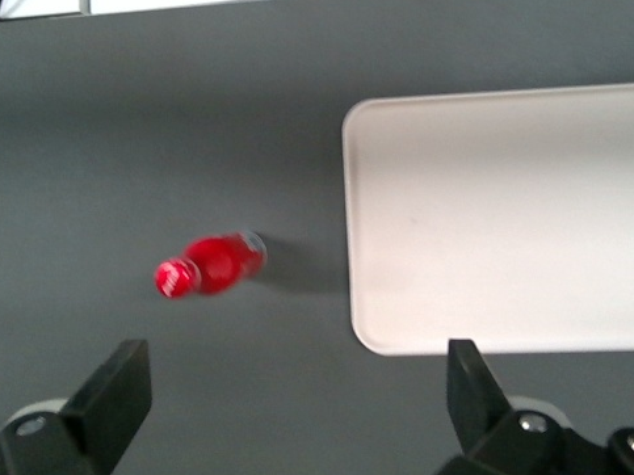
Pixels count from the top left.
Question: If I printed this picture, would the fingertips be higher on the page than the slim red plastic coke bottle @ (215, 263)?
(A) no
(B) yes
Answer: (A) no

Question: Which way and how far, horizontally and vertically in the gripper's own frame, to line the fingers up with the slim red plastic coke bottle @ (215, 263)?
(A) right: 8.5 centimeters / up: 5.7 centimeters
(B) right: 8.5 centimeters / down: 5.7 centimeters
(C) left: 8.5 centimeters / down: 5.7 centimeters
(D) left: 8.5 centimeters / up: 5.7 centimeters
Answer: (C) left: 8.5 centimeters / down: 5.7 centimeters

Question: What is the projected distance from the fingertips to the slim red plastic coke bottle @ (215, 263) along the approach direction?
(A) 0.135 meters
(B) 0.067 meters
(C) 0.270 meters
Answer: (C) 0.270 meters

